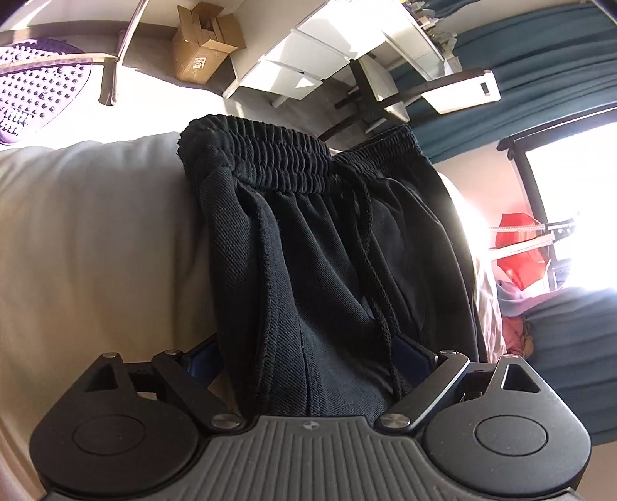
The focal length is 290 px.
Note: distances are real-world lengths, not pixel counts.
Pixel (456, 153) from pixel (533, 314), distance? Looks like 113.1 cm.
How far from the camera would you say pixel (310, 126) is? It's 146.5 cm away.
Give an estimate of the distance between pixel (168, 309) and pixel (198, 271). They're about 3.2 cm apart.
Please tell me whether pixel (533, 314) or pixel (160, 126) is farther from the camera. Pixel (533, 314).
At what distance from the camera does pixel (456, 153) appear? 157.7 cm or so.
